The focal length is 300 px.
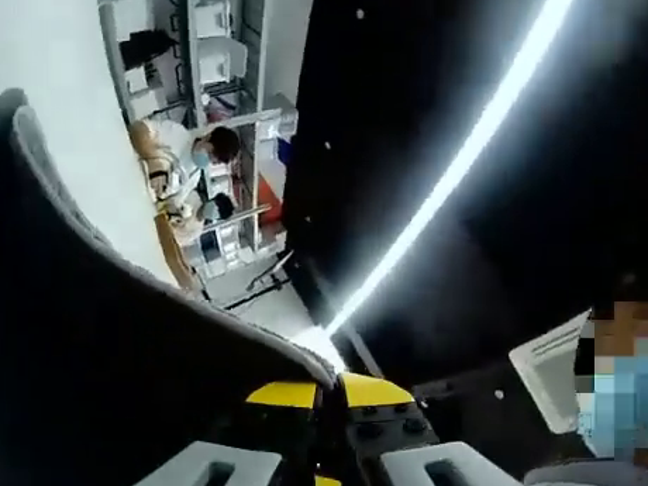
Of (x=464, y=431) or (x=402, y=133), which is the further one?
(x=464, y=431)

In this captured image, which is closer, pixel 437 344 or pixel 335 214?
pixel 437 344

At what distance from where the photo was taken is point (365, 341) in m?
4.959

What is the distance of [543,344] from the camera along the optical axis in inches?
73.75

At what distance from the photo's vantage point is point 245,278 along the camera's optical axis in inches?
206.15

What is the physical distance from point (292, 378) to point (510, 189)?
2.314 metres

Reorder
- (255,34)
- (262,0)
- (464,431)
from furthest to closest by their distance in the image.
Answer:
(464,431) > (255,34) > (262,0)

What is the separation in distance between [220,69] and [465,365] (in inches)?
152.89

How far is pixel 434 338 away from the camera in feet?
10.978

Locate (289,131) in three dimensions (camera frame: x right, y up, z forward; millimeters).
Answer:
(-389, 1251, 3176)

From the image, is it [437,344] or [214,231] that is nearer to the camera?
[437,344]

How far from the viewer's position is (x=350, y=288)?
4.558 m

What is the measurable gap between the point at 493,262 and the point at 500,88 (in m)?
1.472

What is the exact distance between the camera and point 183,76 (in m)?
2.414

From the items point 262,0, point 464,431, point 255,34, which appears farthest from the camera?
point 464,431

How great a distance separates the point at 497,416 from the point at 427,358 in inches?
50.49

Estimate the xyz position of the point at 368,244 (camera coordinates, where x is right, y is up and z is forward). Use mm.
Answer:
(554, -17, 3701)

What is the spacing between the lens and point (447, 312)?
9.821 ft

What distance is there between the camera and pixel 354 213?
3680 millimetres

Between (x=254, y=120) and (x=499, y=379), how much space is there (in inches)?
145.62

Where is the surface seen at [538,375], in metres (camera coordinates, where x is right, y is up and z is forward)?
(1.887, -1.163, 1.919)

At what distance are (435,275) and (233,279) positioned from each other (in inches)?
138.81

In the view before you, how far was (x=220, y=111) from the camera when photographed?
3.005 meters
